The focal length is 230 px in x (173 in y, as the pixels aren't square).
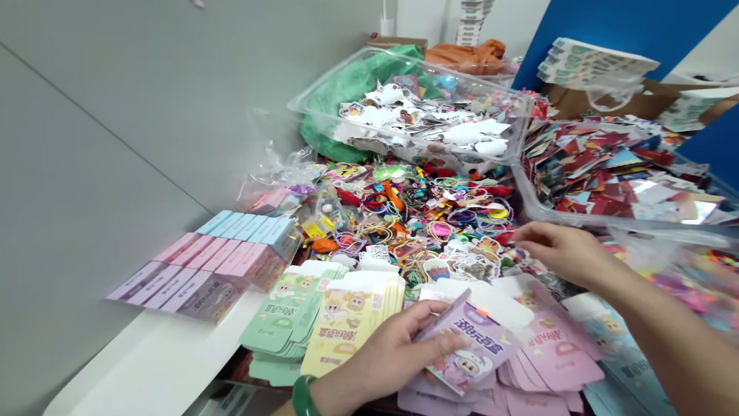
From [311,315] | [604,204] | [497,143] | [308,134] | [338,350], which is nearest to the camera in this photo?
[338,350]

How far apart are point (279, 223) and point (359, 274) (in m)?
0.176

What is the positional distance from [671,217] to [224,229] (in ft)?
2.308

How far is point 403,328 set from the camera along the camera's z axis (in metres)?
0.225

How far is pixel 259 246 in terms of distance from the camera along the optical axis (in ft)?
1.201

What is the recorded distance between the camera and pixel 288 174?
20.30 inches

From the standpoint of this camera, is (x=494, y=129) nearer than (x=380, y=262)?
No

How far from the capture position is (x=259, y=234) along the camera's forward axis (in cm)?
38.9

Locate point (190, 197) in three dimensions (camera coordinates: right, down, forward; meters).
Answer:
(-0.283, -0.022, 0.392)

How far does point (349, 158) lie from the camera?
2.002 feet

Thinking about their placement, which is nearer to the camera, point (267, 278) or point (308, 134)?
point (267, 278)

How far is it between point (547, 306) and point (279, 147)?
24.75 inches

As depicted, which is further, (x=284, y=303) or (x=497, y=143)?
(x=497, y=143)

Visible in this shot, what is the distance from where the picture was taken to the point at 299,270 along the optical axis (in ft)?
1.227

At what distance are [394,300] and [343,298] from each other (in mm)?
68

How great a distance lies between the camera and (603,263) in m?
0.204

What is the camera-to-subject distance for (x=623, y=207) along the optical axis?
1.128 feet

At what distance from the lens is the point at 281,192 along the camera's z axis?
490 mm

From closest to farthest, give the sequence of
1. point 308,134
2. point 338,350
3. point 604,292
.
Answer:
point 604,292 < point 338,350 < point 308,134

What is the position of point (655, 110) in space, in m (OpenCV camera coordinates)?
(1.021, -0.462, 0.734)

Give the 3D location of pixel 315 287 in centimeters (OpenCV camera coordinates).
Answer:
(-7.6, 15.0, 34.5)

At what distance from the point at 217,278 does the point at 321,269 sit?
0.467 feet

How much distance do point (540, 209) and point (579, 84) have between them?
2.813 ft
